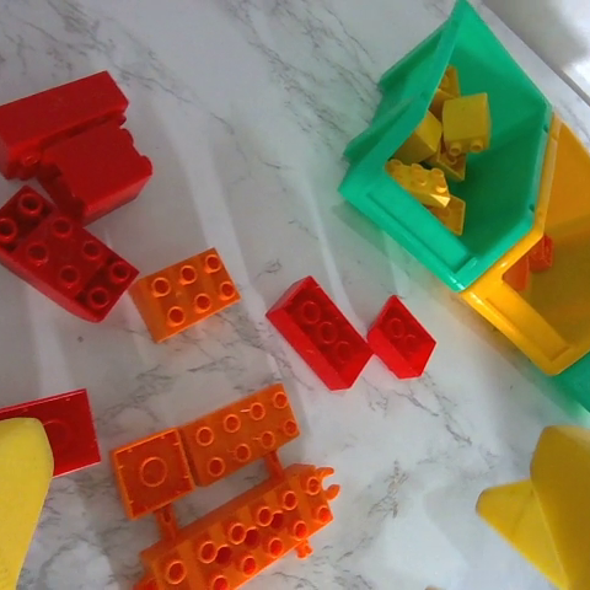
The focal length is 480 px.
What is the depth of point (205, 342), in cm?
26.4
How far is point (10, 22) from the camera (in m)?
0.25
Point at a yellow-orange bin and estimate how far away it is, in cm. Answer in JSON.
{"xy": [569, 306], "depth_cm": 40.4}
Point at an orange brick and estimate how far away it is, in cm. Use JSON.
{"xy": [192, 289], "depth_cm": 24.6}
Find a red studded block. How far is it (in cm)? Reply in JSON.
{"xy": [42, 246], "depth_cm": 20.9}
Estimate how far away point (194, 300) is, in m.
0.24
